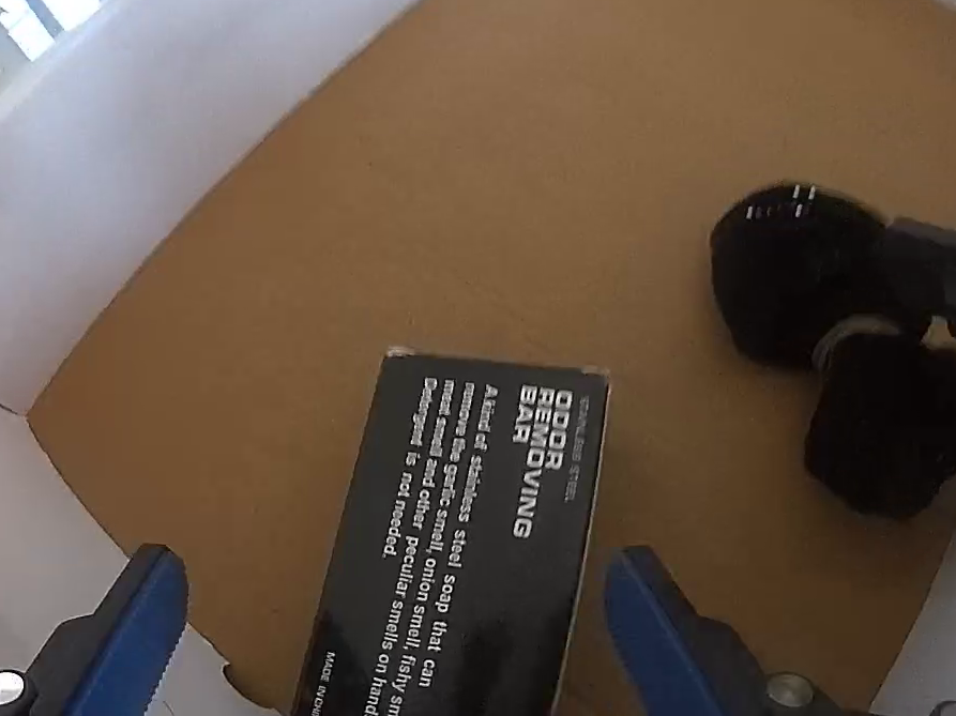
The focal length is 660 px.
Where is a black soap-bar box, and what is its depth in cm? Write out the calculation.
Position in the image: (450, 588)
Opposite edges: (338, 530), (578, 593)
Span in the image = √((578 - 338)² + (593 - 530)²) = 248 px
True span ≈ 5.5 cm
Distance = focal length · true span / span in the image = 660 · 5.5 / 248 = 14.6 cm
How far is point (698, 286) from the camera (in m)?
0.188
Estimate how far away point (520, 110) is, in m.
0.237
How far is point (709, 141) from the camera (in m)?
0.209
